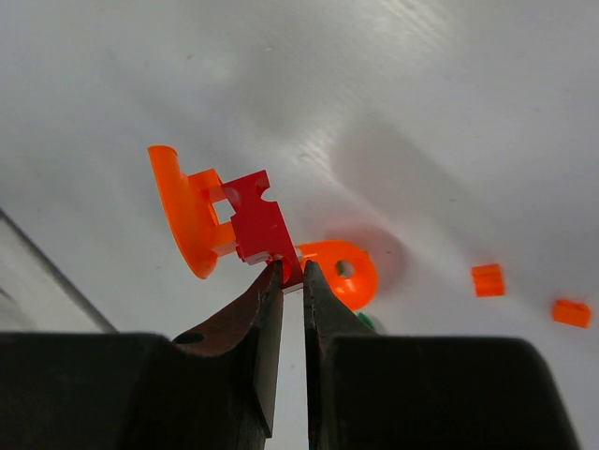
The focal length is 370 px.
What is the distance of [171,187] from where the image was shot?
0.449 ft

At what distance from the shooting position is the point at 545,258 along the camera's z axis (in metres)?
0.202

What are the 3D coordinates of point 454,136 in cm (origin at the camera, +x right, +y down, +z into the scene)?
(8.2, -4.8, 20.3)

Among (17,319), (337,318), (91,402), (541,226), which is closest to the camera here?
(91,402)

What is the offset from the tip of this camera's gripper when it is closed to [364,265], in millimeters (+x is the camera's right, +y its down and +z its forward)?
(39, 7, 69)

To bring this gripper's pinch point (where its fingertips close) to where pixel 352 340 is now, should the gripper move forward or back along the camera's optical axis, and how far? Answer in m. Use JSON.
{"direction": "back", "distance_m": 0.116}

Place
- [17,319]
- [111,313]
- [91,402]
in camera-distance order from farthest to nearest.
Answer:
[17,319]
[111,313]
[91,402]

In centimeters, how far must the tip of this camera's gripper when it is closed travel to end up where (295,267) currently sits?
1.1

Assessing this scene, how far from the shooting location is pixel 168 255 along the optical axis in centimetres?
31.8

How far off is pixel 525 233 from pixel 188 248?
17.8 centimetres

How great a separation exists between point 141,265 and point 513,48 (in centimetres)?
32.3

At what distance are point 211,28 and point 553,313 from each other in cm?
27.3

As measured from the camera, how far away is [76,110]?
0.314 meters

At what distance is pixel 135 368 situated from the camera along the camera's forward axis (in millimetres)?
32

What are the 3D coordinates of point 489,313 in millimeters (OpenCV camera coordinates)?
(111, 55, 222)

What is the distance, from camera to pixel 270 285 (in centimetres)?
11.2

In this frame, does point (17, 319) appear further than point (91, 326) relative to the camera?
Yes

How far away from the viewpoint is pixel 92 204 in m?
0.340

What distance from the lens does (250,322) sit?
0.084 metres

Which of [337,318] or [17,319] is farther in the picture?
[17,319]

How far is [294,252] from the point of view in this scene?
13.9 cm

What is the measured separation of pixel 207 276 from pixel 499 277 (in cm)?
16.4

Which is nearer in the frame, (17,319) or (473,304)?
(473,304)

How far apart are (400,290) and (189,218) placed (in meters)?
0.154

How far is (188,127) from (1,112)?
0.756 ft

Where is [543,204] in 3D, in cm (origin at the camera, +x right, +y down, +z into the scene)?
(12.7, -1.0, 19.5)

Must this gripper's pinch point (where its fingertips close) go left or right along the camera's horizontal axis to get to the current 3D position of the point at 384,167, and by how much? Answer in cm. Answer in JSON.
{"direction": "right", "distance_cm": 5.2}
